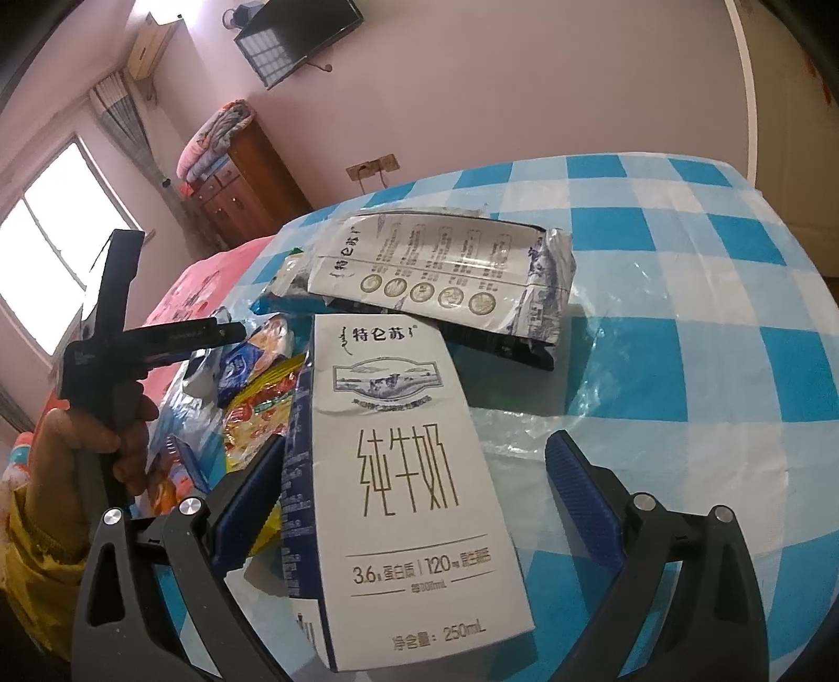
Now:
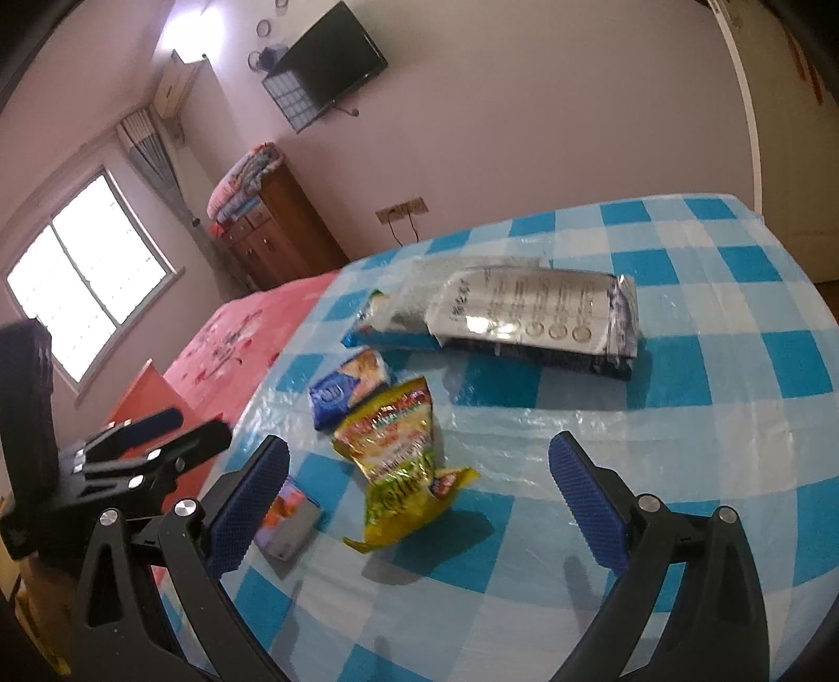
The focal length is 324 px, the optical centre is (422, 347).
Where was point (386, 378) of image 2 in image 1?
[286, 351]
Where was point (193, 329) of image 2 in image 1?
[161, 292]
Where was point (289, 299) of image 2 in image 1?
[243, 259]
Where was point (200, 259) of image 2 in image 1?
[170, 221]
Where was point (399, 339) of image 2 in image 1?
[302, 304]
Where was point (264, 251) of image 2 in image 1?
[233, 210]
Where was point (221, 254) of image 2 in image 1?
[191, 214]
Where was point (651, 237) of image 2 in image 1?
[625, 194]
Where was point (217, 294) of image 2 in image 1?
[187, 255]
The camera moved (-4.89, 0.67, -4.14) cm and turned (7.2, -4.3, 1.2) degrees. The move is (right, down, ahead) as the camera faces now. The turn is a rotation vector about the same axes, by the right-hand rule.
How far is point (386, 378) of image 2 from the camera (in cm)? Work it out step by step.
In image 1: (286, 351)
Lens distortion: too large to triangulate
Depth ≈ 25.2 cm
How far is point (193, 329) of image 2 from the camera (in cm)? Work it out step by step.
In image 1: (161, 292)
Lens distortion: too large to triangulate
Depth ≈ 229.7 cm
